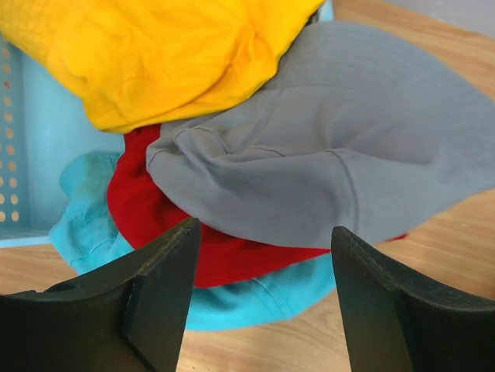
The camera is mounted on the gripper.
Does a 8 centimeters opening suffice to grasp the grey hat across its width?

no

